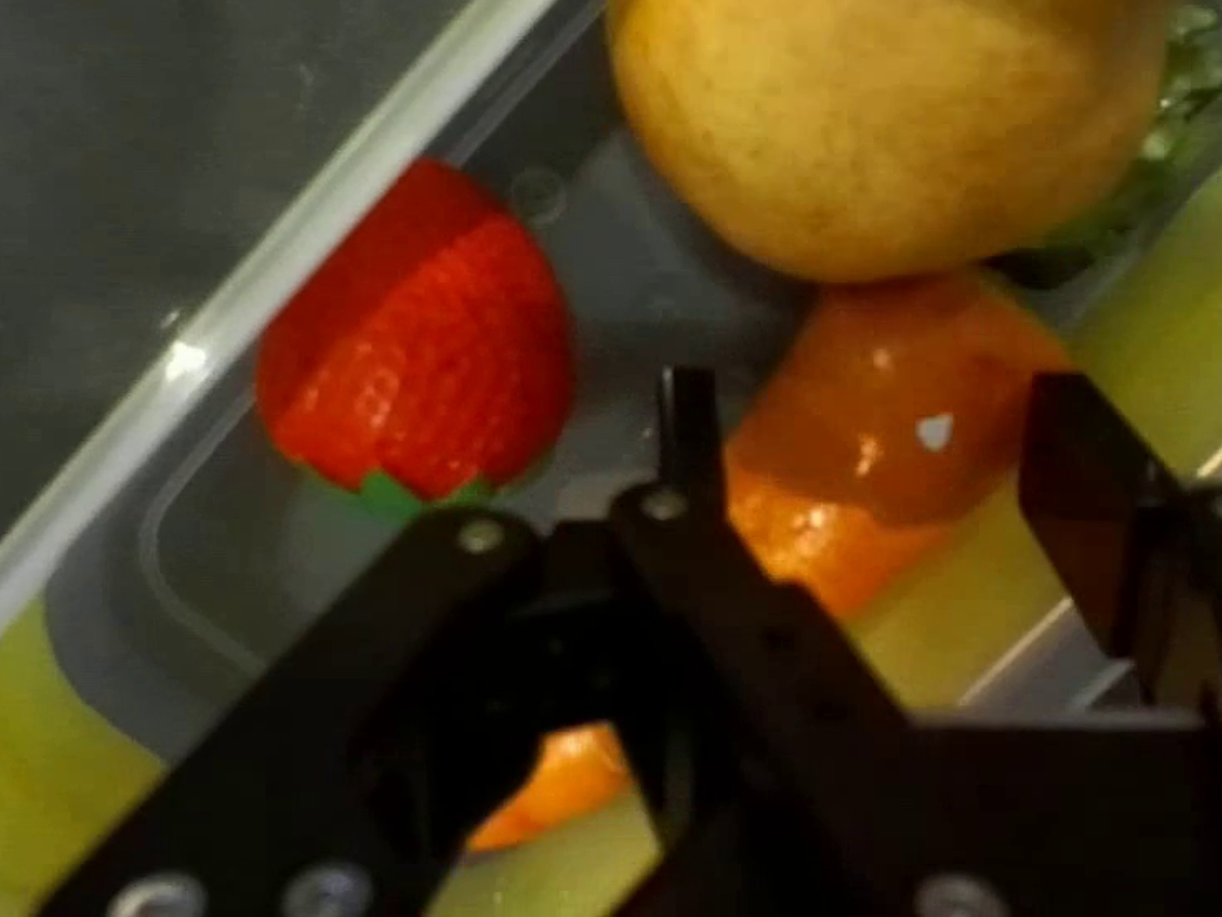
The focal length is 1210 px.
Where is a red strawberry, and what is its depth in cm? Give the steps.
Position in the image: (416, 349)
Opposite edges: (327, 478), (534, 245)
Size in pixels = √((534 − 327)² + (478 − 245)²) = 312 px
True size ≈ 4.4 cm
Depth = focal length × true size ÷ size in pixels = 1210 × 4.4 ÷ 312 = 17.1 cm
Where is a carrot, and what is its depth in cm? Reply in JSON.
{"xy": [879, 435], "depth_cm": 17.2}
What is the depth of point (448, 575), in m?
0.111
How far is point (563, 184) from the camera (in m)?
0.194
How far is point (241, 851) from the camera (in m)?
0.080
